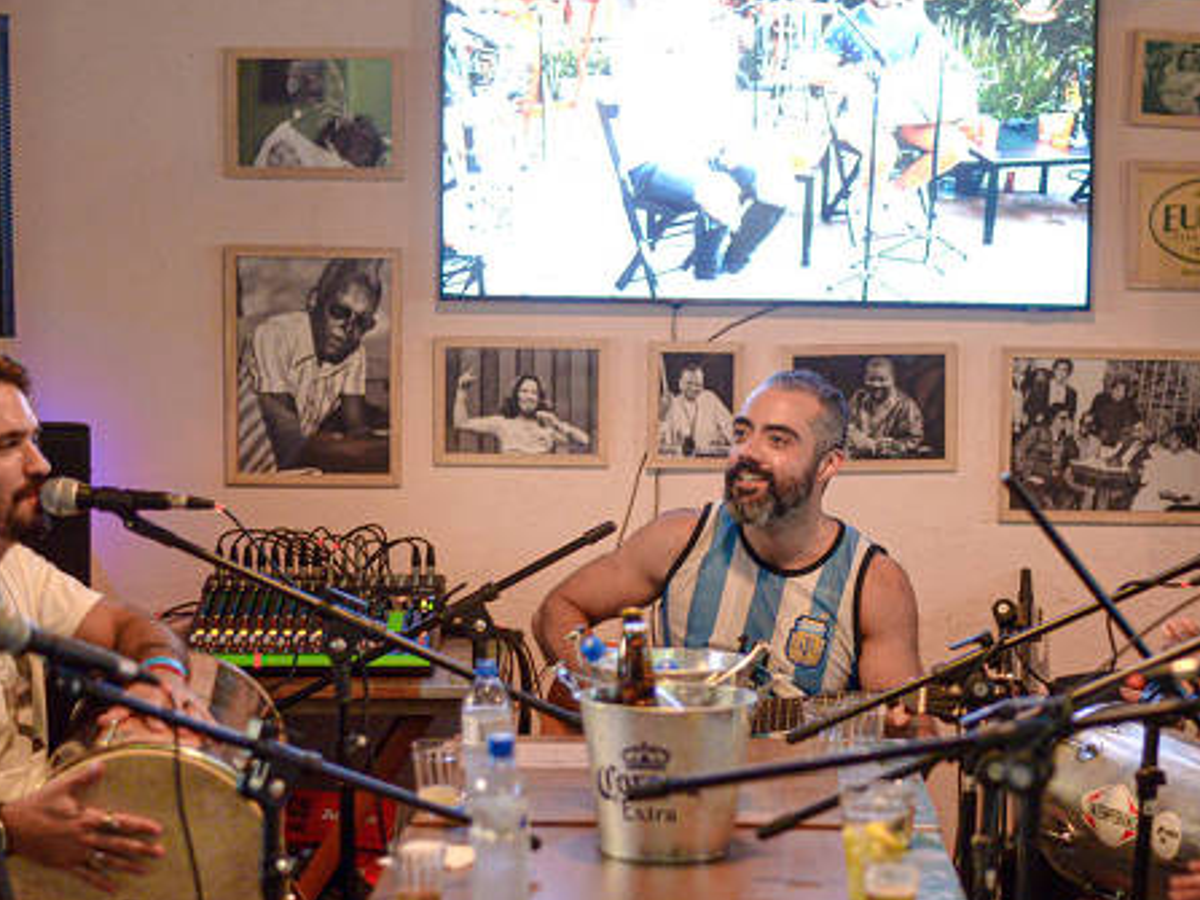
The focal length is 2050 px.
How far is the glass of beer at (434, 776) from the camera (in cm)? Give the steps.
Edge pixels: (449, 738), (449, 806)
Real size across the line of sight ~ 11.1 cm
Size in the image = 806 - 738 = 68 px
Depth = focal length * real size / size in the image = 2050 * 11.1 / 68 = 334.6 cm
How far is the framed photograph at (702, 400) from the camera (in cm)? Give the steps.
Edge pixels: (695, 346), (695, 467)
Real size across the line of sight ~ 32.3 cm
Size in the image = 467 - 346 = 121 px
Depth = focal length * real size / size in the image = 2050 * 32.3 / 121 = 547.2 cm
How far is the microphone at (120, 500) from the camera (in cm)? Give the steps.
Edge pixels: (39, 500), (214, 500)
Real size across the line of sight ~ 27.9 cm
Size in the image = 214 - 39 = 175 px
Depth = focal length * real size / size in the image = 2050 * 27.9 / 175 = 326.8 cm
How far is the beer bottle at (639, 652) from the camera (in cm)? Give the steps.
Edge pixels: (634, 610), (637, 705)
Real size across the line of sight ~ 14.2 cm
Size in the image = sqrt((637 - 634)**2 + (705 - 610)**2) = 95 px
Depth = focal length * real size / size in the image = 2050 * 14.2 / 95 = 306.4 cm
